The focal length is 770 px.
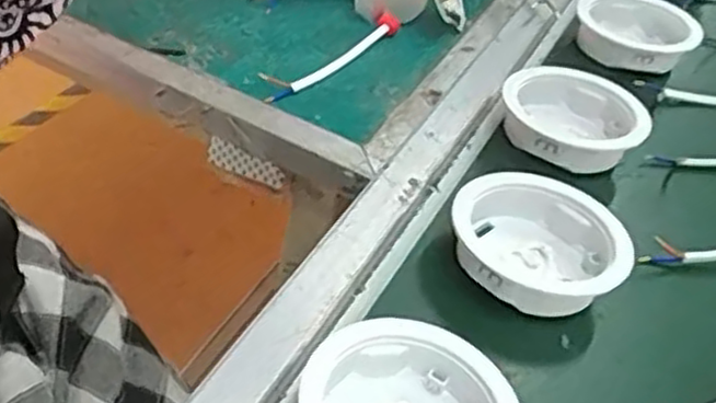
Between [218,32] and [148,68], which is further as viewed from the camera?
[218,32]

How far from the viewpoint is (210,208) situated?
4.653ft

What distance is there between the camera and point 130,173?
1.45 metres

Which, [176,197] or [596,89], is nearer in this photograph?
[596,89]

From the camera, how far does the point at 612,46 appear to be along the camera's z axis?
512mm

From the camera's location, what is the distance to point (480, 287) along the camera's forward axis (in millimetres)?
348

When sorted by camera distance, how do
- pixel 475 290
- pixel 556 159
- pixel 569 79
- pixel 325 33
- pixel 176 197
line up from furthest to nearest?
pixel 176 197
pixel 325 33
pixel 569 79
pixel 556 159
pixel 475 290

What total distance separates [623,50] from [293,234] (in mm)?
234

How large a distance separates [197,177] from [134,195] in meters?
0.13

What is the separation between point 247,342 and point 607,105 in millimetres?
260

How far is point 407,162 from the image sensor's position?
0.39 meters

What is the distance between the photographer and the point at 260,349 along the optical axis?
11.10 inches

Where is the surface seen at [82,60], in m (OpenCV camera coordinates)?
(-0.174, -0.089, 0.461)

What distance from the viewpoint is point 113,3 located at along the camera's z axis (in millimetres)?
492

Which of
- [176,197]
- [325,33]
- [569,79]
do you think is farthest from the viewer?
[176,197]

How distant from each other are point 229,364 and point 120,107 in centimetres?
132.8

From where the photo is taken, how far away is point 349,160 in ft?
1.34

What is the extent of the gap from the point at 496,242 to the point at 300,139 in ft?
0.38

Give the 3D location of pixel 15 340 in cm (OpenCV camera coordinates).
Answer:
(-17.3, 7.0, 37.0)

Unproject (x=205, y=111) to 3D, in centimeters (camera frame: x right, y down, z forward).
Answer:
(-8.8, -5.2, 43.1)

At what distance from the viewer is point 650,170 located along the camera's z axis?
1.459 ft

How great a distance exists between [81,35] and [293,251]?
0.626ft
